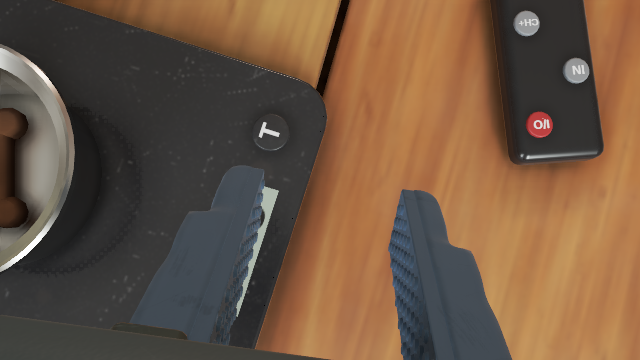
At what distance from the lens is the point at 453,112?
0.970 feet

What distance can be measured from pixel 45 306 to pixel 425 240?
194 mm

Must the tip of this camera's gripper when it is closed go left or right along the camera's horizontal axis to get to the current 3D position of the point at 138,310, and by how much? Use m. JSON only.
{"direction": "left", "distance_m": 0.034}

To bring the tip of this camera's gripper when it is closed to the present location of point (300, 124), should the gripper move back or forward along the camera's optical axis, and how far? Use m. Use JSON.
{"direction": "forward", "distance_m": 0.104}

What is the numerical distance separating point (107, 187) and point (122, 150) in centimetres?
1.8

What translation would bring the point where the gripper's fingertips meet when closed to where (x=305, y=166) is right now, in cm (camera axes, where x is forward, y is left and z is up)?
(10.1, 0.9, 1.5)

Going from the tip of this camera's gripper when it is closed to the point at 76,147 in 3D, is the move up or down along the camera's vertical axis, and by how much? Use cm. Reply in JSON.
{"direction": "up", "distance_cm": 2.1}

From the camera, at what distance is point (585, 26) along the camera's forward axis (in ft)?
0.938

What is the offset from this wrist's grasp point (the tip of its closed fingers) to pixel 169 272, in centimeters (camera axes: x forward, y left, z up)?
(-5.5, 3.1, -1.0)

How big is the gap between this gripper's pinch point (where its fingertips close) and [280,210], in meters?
0.101

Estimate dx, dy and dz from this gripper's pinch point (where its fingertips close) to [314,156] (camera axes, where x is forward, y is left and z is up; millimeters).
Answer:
(102, 5, 19)

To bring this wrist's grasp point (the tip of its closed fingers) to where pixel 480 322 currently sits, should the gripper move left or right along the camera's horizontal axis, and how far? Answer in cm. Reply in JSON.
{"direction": "right", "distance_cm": 2.8}

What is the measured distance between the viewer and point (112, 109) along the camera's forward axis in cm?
26.5

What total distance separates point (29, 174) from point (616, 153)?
29.1 centimetres

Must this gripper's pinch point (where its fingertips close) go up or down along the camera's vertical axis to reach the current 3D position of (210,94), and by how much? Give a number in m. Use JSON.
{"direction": "up", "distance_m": 0.049}

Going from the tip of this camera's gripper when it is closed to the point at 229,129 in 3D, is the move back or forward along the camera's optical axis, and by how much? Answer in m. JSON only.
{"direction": "forward", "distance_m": 0.102}

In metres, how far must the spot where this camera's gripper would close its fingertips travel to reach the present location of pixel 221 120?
0.119

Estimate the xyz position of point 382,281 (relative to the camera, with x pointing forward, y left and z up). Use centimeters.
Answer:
(28.4, -3.1, -5.1)

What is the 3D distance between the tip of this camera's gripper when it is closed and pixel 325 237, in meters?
0.123

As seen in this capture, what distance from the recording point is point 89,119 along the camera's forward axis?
0.264 m
